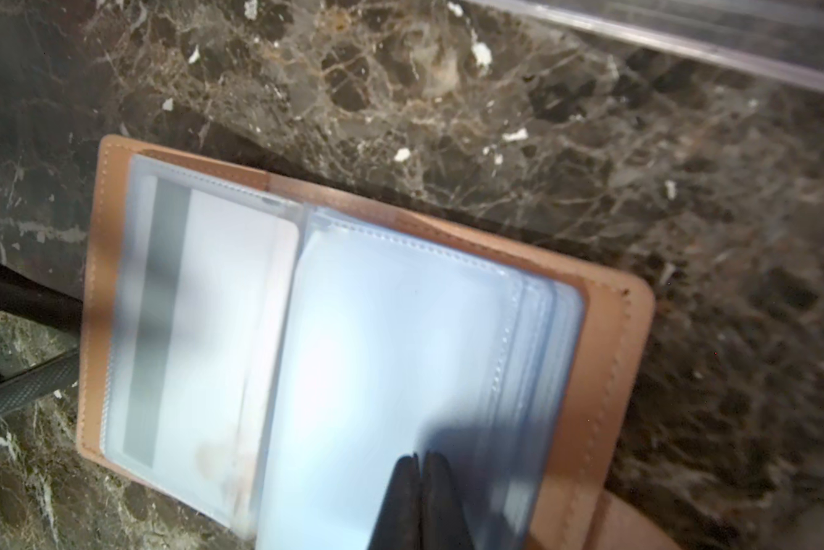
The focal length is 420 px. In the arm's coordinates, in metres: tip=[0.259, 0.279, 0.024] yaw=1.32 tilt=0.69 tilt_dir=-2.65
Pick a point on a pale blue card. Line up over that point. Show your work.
Pale blue card: pixel (394, 337)
Spot straight below the gripper: (435, 455)
Gap right in the picture ≈ -0.005 m
Gap up in the picture ≈ 0.029 m
Picture right, in the arm's axes = (cos(yaw), sin(yaw)) = (cos(1.32), sin(1.32)) = (0.248, 0.969)
Picture up, in the arm's axes = (-sin(yaw), cos(yaw)) = (-0.969, 0.248)
Move = gap right · picture right + gap up · picture up = -0.005 · (0.248, 0.969) + 0.029 · (-0.969, 0.248) = (-0.029, 0.002) m
New position = tip + move = (0.259, 0.279) + (-0.029, 0.002) = (0.230, 0.281) m
Distance to move = √((-0.029)² + 0.002²) = 0.029 m
Already lined up (within 0.02 m)? 0.029 ≥ 0.02, so no
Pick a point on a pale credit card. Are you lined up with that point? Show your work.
Pale credit card: pixel (220, 316)
Spot straight below the gripper: (435, 455)
Gap right in the picture ≈ -0.060 m
Gap up in the picture ≈ 0.030 m
Picture right, in the arm's axes = (cos(yaw), sin(yaw)) = (cos(1.32), sin(1.32)) = (0.248, 0.969)
Picture up, in the arm's axes = (-sin(yaw), cos(yaw)) = (-0.969, 0.248)
Move = gap right · picture right + gap up · picture up = -0.060 · (0.248, 0.969) + 0.030 · (-0.969, 0.248) = (-0.044, -0.051) m
New position = tip + move = (0.259, 0.279) + (-0.044, -0.051) = (0.215, 0.228) m
Distance to move = √((-0.044)² + (-0.051)²) = 0.067 m
Lined up (within 0.02 m)? 0.067 ≥ 0.02, so no
